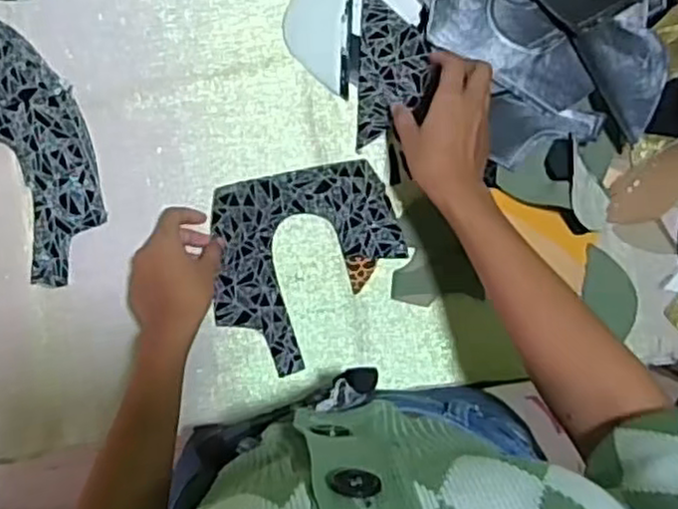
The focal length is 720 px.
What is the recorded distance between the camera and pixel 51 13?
2.198 feet

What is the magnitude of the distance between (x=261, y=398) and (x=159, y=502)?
0.194m

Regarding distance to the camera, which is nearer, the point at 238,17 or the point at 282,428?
the point at 282,428

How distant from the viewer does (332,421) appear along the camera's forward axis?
16.73 inches

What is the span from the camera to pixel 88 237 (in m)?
0.660

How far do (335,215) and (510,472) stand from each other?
394 mm

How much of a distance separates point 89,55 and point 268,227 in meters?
0.238

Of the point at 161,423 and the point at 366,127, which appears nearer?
the point at 161,423

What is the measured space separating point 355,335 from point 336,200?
12.9 cm

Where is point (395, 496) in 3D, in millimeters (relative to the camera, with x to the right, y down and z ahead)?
(24, 104, 311)

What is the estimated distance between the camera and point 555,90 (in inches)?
25.94

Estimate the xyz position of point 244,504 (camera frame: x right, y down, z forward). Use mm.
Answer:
(-42, 111, 316)

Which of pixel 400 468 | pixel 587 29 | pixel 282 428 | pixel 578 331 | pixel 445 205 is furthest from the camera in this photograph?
pixel 587 29

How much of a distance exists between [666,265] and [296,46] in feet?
1.356

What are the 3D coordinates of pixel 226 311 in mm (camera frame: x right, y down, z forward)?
(-107, 54, 671)

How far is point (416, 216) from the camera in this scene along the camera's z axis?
69.1cm

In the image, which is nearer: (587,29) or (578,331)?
(578,331)

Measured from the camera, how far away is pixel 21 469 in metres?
1.427

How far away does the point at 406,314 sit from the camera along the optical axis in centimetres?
68.5

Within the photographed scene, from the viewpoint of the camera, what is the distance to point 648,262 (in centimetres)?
71.0

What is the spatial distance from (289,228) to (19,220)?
0.828 ft

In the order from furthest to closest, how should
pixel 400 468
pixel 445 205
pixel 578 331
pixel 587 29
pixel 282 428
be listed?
pixel 587 29, pixel 445 205, pixel 578 331, pixel 282 428, pixel 400 468

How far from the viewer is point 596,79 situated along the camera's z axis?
2.167ft
